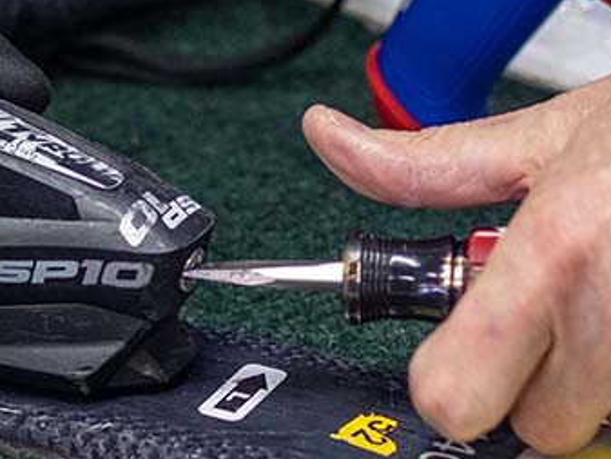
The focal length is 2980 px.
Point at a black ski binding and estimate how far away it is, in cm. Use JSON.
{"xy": [48, 249], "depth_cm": 79.2}
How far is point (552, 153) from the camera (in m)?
0.776
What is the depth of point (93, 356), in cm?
81.0
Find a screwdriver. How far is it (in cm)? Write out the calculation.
Pixel: (372, 274)
Endpoints: (187, 278), (484, 263)
Size in the image = sqrt((484 - 187)**2 + (278 - 263)**2) = 297 px
True size ~ 8.0 cm
Distance = focal length * true size / size in the image = 2980 * 8.0 / 297 = 80.3 cm
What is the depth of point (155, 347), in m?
0.823
